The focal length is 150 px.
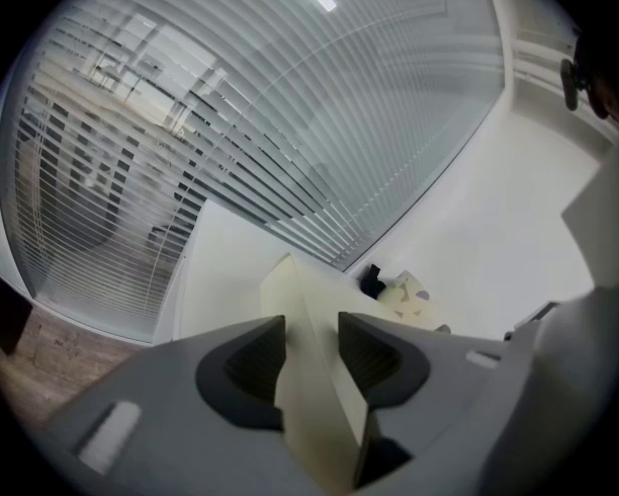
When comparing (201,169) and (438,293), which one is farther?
(438,293)

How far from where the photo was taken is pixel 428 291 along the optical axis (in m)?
0.549

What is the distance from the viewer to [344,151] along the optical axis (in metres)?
0.292

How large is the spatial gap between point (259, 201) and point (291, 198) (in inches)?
2.78

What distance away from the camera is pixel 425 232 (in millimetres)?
610

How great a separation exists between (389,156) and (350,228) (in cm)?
23.9

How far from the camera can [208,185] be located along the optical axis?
23.0 cm

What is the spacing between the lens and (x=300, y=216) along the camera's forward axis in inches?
14.32

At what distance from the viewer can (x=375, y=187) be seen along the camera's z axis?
15.75 inches

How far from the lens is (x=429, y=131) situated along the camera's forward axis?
0.324m

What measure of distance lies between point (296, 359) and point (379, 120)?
0.438m

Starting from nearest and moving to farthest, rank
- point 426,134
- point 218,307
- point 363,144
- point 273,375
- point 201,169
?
1. point 273,375
2. point 218,307
3. point 201,169
4. point 363,144
5. point 426,134

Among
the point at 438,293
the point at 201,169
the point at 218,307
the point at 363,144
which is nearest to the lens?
the point at 218,307

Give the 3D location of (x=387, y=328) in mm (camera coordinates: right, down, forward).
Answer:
(39, 40, 66)

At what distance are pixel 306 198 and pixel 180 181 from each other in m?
0.256

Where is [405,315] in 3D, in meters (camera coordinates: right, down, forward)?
(0.347, 0.247, 0.481)

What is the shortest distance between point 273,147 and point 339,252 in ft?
1.296

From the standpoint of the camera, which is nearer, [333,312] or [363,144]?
[333,312]

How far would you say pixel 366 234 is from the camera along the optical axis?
52.8 centimetres

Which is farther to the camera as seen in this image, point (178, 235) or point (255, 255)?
point (178, 235)

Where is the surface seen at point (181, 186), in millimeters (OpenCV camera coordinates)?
(-224, -106, 207)

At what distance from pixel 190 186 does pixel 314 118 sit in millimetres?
253

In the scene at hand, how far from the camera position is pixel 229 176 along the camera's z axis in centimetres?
23.7
